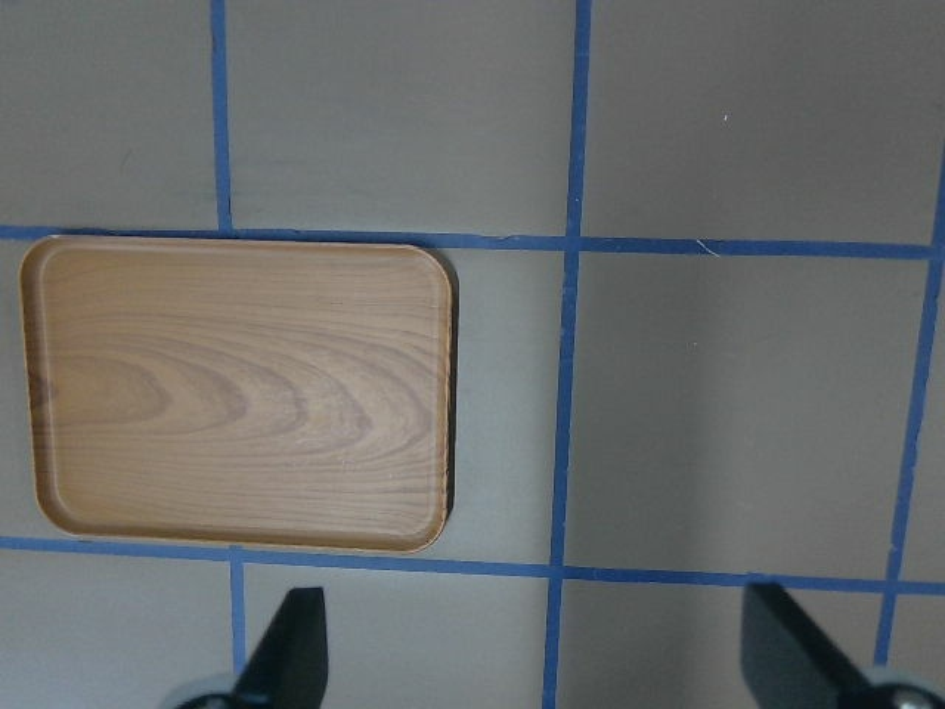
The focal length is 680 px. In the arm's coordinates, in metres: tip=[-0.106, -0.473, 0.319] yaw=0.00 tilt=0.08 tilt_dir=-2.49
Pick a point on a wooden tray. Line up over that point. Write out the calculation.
Wooden tray: at (247, 392)
Where the gripper would land: (524, 366)
Gap right in the image: about -0.200 m
Gap up in the image: about -0.018 m
Image right, in the arm's axes = (cos(yaw), sin(yaw)) = (cos(0.00), sin(0.00)) = (1.000, 0.000)
Image up, in the arm's axes = (-sin(yaw), cos(yaw)) = (0.000, 1.000)
Move = gap right * image right + gap up * image up = -0.200 * (1.000, 0.000) + (-0.018) * (0.000, 1.000) = (-0.200, -0.018) m
Goal = tip + move = (-0.106, -0.473) + (-0.200, -0.018) = (-0.306, -0.491) m
Length of the move = sqrt((-0.200)^2 + (-0.018)^2) = 0.201 m
Lined up to begin with (within 0.02 m)? 0.201 >= 0.02, so no
